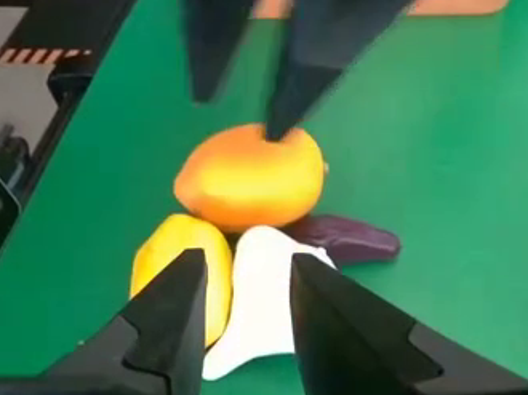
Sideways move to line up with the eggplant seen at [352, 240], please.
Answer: My estimate is 6.2 centimetres right.
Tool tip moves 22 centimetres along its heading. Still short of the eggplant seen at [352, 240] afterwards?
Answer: nope
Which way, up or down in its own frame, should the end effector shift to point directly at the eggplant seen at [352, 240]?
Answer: Move down.
